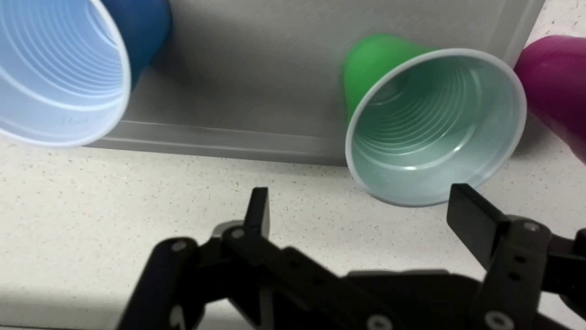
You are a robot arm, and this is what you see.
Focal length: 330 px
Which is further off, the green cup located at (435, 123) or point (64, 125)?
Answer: The green cup located at (435, 123).
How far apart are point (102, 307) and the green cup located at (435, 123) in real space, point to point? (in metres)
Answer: 0.448 m.
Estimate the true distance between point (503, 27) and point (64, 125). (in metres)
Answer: 0.308 m.
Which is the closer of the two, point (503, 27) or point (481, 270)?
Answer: Point (503, 27).
